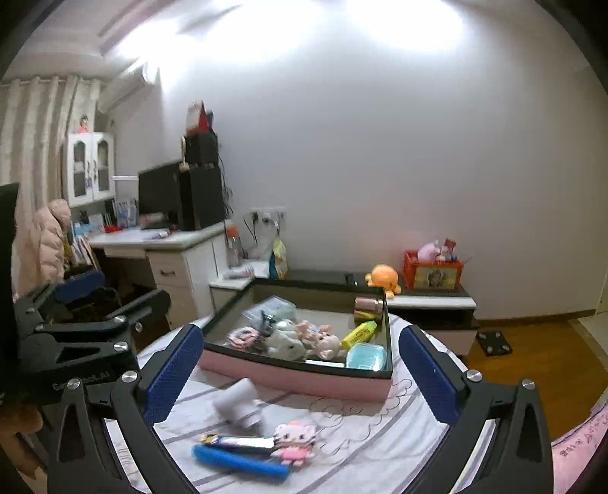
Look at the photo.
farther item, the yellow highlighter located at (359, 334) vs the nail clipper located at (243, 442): the yellow highlighter
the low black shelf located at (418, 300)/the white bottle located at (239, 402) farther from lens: the low black shelf
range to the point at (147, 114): 1.419 m
